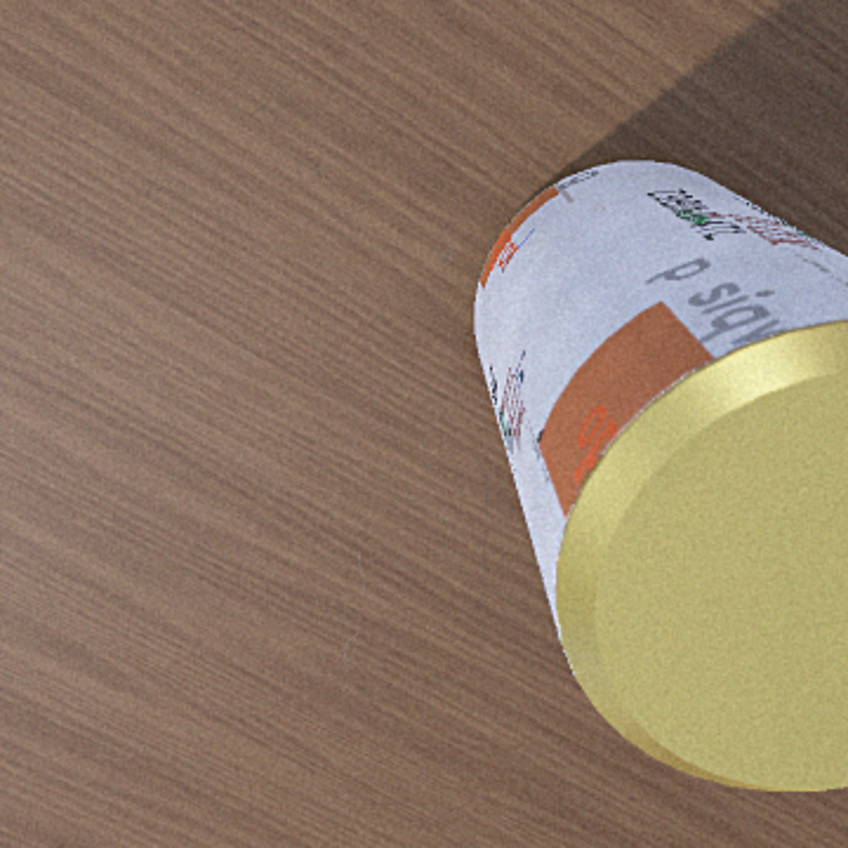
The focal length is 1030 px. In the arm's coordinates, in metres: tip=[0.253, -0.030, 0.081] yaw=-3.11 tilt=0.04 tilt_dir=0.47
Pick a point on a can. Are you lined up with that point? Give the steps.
Can: pixel (776, 486)
Spot straight below the gripper: (354, 283)
Error right in the image ≈ 0.049 m
Error up in the image ≈ 0.011 m (as if seen from straight overhead; perspective puts the point's pixel below the landing spot)
Image right, in the arm's axes = (cos(yaw), sin(yaw)) = (cos(-3.11), sin(-3.11)) = (-1.000, -0.032)
Image up, in the arm's axes = (-sin(yaw), cos(yaw)) = (0.032, -1.000)
Move = error right · image right + error up · image up = 0.049 · (-1.000, -0.032) + 0.011 · (0.032, -1.000) = (-0.049, -0.013) m
New position = tip + move = (0.253, -0.030) + (-0.049, -0.013) = (0.204, -0.043) m
Length of the move = √((-0.049)² + (-0.013)²) = 0.051 m
Lined up (within 0.02 m)? 0.051 ≥ 0.02, so no
